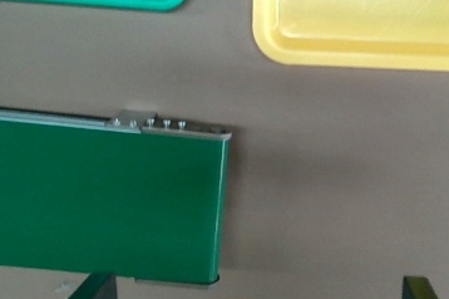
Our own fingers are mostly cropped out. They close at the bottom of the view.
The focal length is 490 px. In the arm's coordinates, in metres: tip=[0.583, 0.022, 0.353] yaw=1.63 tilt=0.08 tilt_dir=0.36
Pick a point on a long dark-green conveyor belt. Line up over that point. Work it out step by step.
Long dark-green conveyor belt: at (57, 197)
Going straight down, the gripper lands at: (274, 103)
Error right in the image ≈ -0.207 m
Error up in the image ≈ -0.075 m
Image right, in the arm's axes = (cos(yaw), sin(yaw)) = (cos(1.63), sin(1.63)) = (-0.059, 0.998)
Image up, in the arm's axes = (-sin(yaw), cos(yaw)) = (-0.998, -0.059)
Move = error right × image right + error up × image up = -0.207 × (-0.059, 0.998) + (-0.075) × (-0.998, -0.059) = (0.087, -0.202) m
New position = tip + move = (0.583, 0.022) + (0.087, -0.202) = (0.670, -0.180) m
Distance to move = √(0.087² + (-0.202)²) = 0.220 m
Lined up already (within 0.02 m)? 0.220 ≥ 0.02, so no
